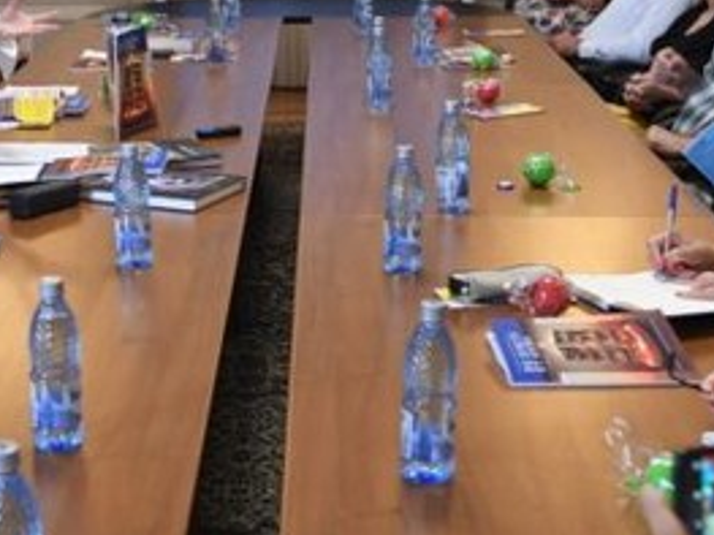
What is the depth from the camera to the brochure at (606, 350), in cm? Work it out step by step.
Opposite edges: (490, 353), (681, 349)
True span across the view ≈ 24.1 cm
Span in the image = √((681 − 490)² + (353 − 349)²) = 191 px
Focal length ≈ 1630 px
Distance = focal length × true span ÷ span in the image = 1630 × 24.1 ÷ 191 = 205.7 cm
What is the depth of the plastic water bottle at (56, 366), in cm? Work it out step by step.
Opposite edges: (53, 276), (57, 455)
True span across the view ≈ 20.4 cm
Span in the image = √((57 − 53)² + (455 − 276)²) = 179 px
Distance = focal length × true span ÷ span in the image = 1630 × 20.4 ÷ 179 = 185.8 cm
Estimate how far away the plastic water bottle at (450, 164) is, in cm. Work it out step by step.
Opposite edges: (453, 98), (453, 215)
True span across the view ≈ 20.4 cm
Span in the image = 215 − 98 = 117 px
Distance = focal length × true span ÷ span in the image = 1630 × 20.4 ÷ 117 = 284.2 cm
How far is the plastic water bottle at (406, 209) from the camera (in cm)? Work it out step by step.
Opposite edges: (406, 142), (402, 276)
True span across the view ≈ 20.2 cm
Span in the image = √((406 − 402)² + (276 − 142)²) = 134 px
Distance = focal length × true span ÷ span in the image = 1630 × 20.2 ÷ 134 = 245.7 cm
